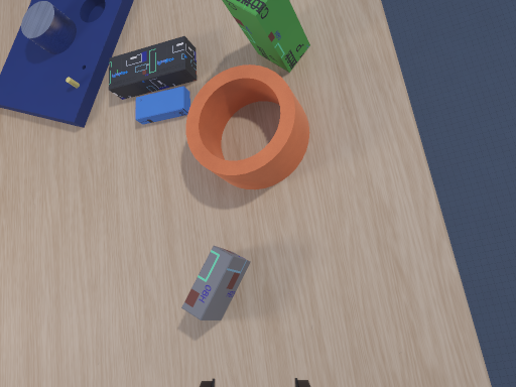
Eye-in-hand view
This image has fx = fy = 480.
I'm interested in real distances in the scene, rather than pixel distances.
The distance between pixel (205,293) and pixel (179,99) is 200 mm.
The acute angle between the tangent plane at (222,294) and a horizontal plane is 90°.
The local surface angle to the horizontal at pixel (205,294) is 1°.
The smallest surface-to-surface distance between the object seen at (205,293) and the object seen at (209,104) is 59 mm.
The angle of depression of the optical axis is 65°.
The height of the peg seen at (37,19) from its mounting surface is 35 mm.
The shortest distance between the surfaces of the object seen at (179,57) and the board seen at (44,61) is 23 mm.
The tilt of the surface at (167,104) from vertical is 90°.
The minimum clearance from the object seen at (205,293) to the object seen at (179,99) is 151 mm.
